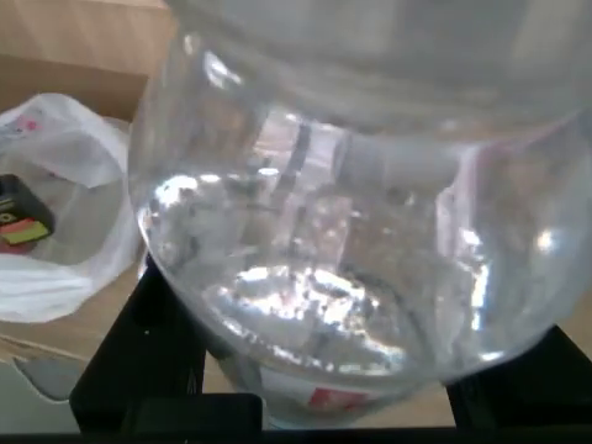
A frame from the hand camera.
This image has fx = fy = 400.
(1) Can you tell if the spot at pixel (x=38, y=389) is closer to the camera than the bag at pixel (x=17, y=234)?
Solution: no
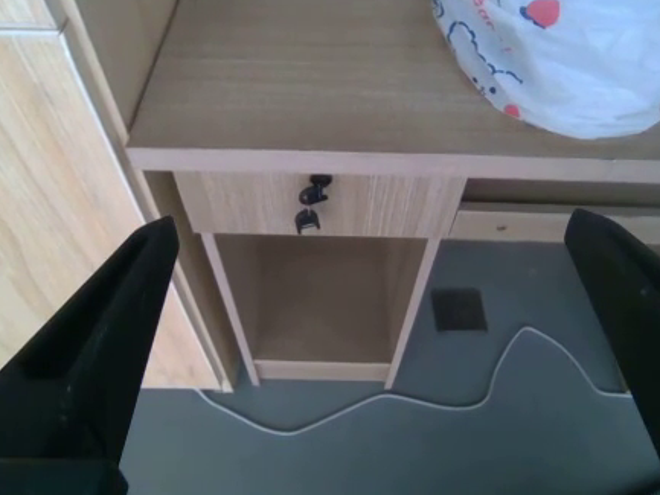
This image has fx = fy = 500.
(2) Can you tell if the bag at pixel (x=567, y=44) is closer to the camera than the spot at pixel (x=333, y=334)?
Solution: yes
